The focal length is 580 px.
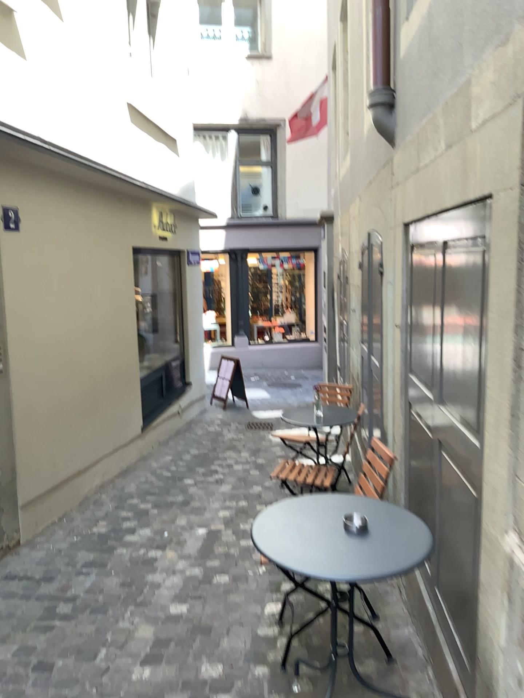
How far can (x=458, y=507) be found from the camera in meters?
1.94

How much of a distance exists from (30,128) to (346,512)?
3.20 metres

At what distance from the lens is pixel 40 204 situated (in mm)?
3998

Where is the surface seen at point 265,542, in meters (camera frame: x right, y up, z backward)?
(0.01, -0.62, -1.85)

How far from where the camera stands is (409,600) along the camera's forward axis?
2.80 metres

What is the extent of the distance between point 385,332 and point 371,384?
4.60 ft

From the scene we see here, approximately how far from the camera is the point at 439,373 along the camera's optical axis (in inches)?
86.7

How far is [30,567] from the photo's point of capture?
3.44m

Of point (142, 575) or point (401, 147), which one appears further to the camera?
point (142, 575)

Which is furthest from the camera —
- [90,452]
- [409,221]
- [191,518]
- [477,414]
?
[90,452]

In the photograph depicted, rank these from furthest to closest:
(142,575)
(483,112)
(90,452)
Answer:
(90,452) > (142,575) > (483,112)

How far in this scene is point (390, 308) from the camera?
122 inches

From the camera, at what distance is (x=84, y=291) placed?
4.78 meters

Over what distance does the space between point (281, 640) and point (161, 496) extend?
2371 millimetres

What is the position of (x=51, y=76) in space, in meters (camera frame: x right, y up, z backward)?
(-1.53, 1.96, -4.23)

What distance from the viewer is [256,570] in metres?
3.37

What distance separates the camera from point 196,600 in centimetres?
306

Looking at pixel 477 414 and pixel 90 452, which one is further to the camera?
pixel 90 452

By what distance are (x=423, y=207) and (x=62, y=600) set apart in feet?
8.65

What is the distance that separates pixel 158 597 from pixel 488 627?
2033 millimetres

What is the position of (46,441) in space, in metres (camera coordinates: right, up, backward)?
(-1.52, -0.66, -4.09)

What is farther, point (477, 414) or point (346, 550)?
point (346, 550)

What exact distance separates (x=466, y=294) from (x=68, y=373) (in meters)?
3.39
